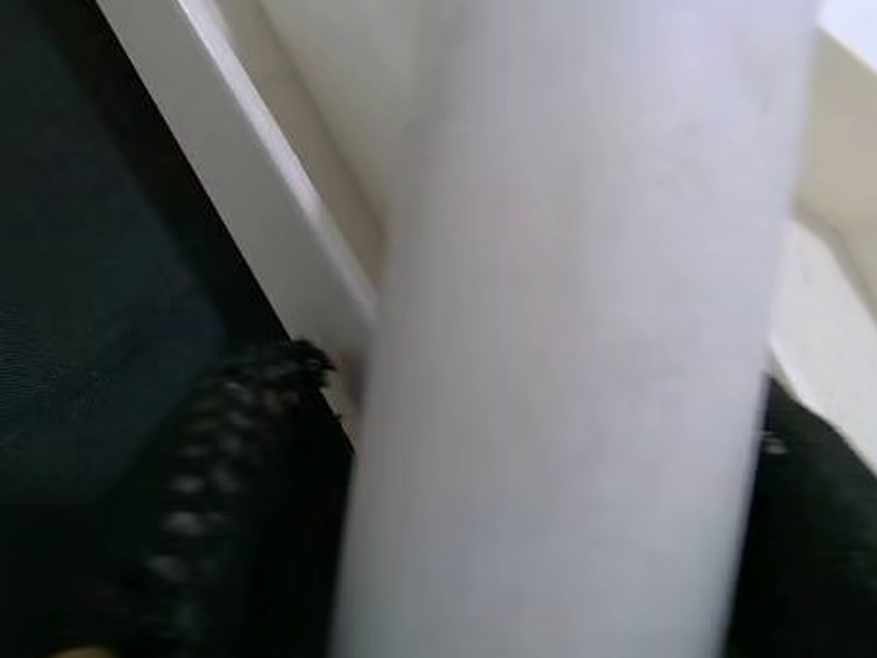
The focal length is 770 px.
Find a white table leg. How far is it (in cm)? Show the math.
Pixel: (557, 353)
Edges: (380, 305), (766, 350)
Apparent span = √((766 - 380)² + (350 - 305)²) = 389 px
Physical span ≈ 3.4 cm
Depth = focal length × physical span / apparent span = 770 × 3.4 / 389 = 6.7 cm
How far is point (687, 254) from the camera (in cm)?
6.3
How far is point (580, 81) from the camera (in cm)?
6.3
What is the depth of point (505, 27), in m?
0.065
